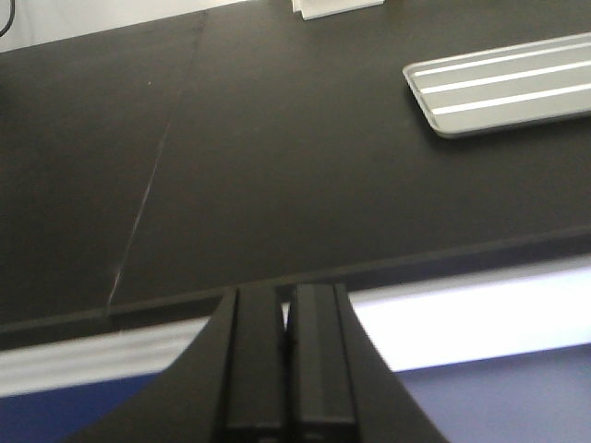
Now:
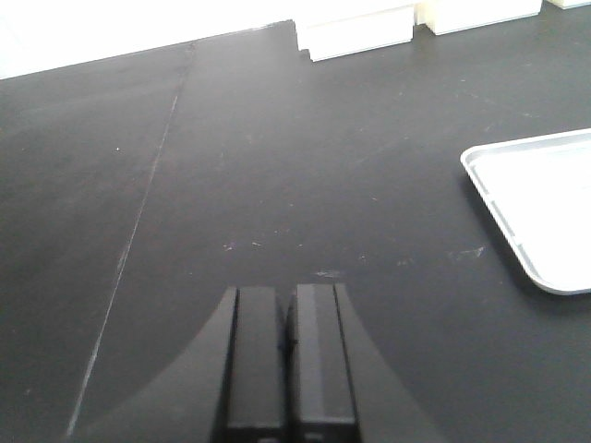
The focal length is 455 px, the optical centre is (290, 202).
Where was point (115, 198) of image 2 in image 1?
[151, 111]
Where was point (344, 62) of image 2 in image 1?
[329, 19]
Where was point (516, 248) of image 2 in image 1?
[427, 116]
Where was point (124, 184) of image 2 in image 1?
[157, 103]
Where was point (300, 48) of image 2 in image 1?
[294, 10]
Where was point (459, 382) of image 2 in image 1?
[379, 182]
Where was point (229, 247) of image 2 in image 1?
[236, 132]
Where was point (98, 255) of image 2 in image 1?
[142, 142]
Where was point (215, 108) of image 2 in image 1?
[225, 54]
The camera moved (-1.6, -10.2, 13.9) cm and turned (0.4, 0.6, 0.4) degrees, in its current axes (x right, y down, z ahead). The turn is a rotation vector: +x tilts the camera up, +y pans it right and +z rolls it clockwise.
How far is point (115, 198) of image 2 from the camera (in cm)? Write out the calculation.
Match in image 1: (151, 111)
Lens distortion: small
Corrected for the turn = (151, 111) rotated by (-0.4, -0.6, -0.4) degrees = (145, 115)
Disparity in y = 115 - 198 = -83 px
Pixels from centre = 115 - 202 = -87 px
Depth = (focal length · move down - pixels from centre · move ahead) / disparity = (455 · (-10.2) - (-87) · 13.9) / (-83) = (-4641 - (-1209.3)) / (-83) = -3431.7 / (-83) = 41.3 cm
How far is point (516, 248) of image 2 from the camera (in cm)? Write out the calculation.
Match in image 1: (427, 116)
Lens distortion: small
Corrected for the turn = (427, 116) rotated by (-0.4, -0.6, -0.4) degrees = (421, 119)
Disparity in y = 119 - 248 = -129 px
Pixels from centre = 119 - 202 = -83 px
Depth = (focal length · move down - pixels from centre · move ahead) / disparity = (455 · (-10.2) - (-83) · 13.9) / (-129) = (-4641 - (-1153.7)) / (-129) = -3487.3 / (-129) = 27.0 cm
